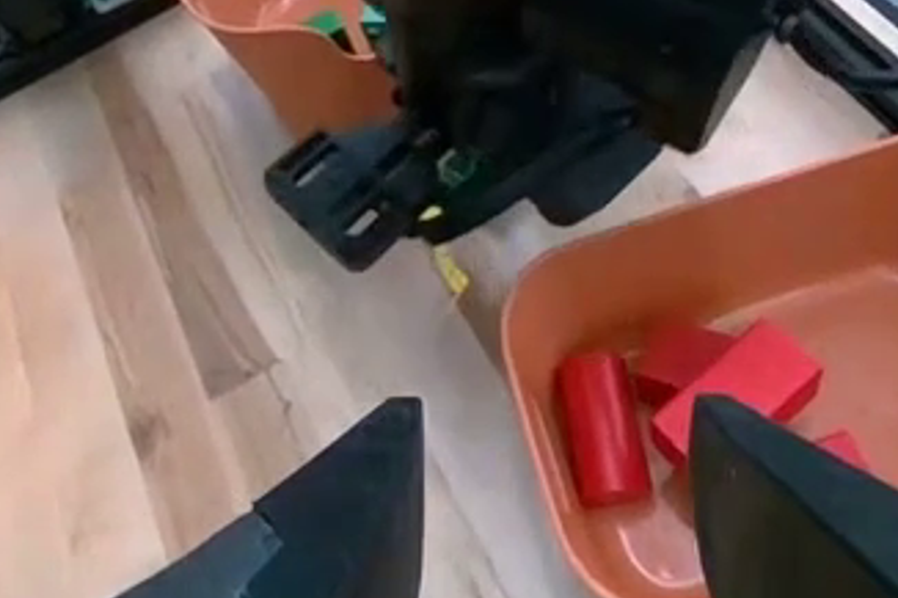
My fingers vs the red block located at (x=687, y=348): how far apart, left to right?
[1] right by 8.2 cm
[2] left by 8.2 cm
[1] right by 8.2 cm
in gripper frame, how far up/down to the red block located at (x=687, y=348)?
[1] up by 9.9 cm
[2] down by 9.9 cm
[2] down by 9.9 cm
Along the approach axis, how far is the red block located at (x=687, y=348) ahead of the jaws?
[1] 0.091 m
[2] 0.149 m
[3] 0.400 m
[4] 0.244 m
[4] 0.244 m
